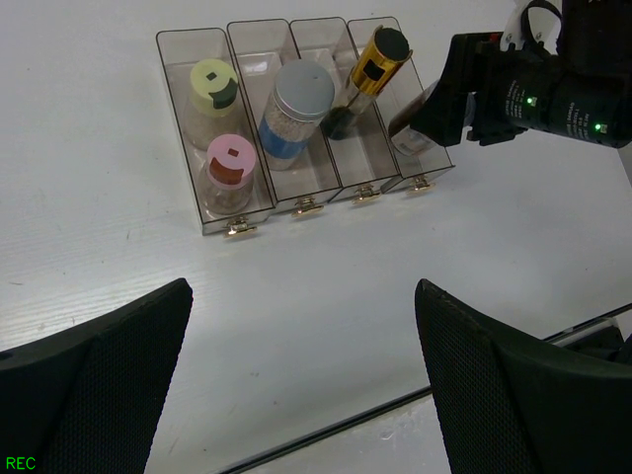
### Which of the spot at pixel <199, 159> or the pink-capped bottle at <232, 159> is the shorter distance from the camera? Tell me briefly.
The pink-capped bottle at <232, 159>, by the look of it.

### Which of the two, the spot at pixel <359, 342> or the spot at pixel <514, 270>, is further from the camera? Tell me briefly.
The spot at pixel <514, 270> is deeper.

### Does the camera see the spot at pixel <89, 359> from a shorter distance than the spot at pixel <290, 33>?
Yes

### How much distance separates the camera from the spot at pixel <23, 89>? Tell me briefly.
About 43.0 cm.

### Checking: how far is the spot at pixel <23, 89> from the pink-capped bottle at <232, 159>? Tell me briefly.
Close to 27.1 cm.

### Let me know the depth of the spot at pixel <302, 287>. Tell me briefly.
Maybe 47.8 cm.

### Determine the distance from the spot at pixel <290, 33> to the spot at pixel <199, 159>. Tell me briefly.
They're about 20.4 cm apart.

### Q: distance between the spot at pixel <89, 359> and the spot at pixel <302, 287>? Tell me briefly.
It comes to 39.6 cm.

